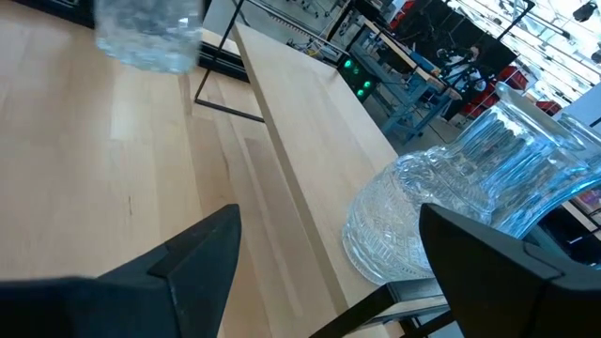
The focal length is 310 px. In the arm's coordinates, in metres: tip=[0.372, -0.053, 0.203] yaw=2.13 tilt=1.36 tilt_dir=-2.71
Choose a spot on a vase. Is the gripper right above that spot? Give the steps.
Vase: at (520, 162)
Going straight down, the gripper lands: below the picture
Offset right in the picture ≈ 0.100 m
Offset up in the picture ≈ 0.056 m
Picture right, in the arm's axes = (cos(yaw), sin(yaw)) = (cos(2.13), sin(2.13)) = (-0.531, 0.848)
Picture up, in the arm's axes = (-sin(yaw), cos(yaw)) = (-0.848, -0.531)
Move = offset right × picture right + offset up × picture up = 0.100 × (-0.531, 0.848) + 0.056 × (-0.848, -0.531) = (-0.101, 0.055) m
Target = tip + move = (0.372, -0.053) + (-0.101, 0.055) = (0.271, 0.002) m
Length of the move = √((-0.101)² + 0.055²) = 0.115 m
Lined up (within 0.02 m)? 0.115 ≥ 0.02, so no
